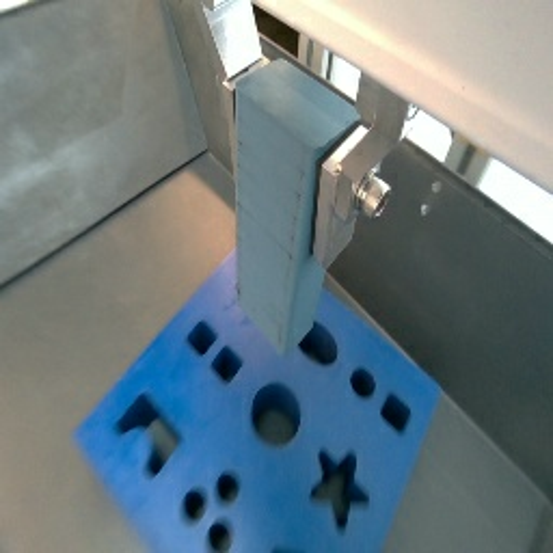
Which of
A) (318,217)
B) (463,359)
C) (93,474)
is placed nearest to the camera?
(318,217)

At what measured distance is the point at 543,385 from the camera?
286mm

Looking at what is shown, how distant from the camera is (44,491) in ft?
0.97

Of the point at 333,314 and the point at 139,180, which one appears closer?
the point at 333,314

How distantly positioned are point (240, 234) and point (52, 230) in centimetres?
37.2

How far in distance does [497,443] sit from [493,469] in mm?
20

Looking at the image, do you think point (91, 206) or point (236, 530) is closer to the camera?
point (236, 530)

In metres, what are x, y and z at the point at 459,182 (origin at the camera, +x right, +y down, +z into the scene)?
(0.163, -0.061, 0.290)

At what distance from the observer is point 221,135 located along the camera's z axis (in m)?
0.49

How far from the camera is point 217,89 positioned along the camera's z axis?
45.9 centimetres

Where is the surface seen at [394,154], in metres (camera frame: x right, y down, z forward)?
(0.119, -0.088, 0.324)

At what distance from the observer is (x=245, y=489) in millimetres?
257

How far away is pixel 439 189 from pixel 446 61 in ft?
0.86

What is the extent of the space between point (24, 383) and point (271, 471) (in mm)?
266

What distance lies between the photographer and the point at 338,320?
0.33m

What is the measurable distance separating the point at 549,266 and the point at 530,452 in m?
0.14

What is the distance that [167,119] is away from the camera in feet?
1.61

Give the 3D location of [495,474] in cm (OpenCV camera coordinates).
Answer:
(21.4, 14.1, 31.8)

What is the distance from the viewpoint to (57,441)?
1.038 ft

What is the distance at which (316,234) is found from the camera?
12.8 centimetres

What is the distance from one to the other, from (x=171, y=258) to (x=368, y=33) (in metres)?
0.38

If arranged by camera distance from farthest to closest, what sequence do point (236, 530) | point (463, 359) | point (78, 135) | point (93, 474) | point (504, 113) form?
point (78, 135) → point (463, 359) → point (93, 474) → point (236, 530) → point (504, 113)

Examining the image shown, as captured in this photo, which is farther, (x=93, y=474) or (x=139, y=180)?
(x=139, y=180)
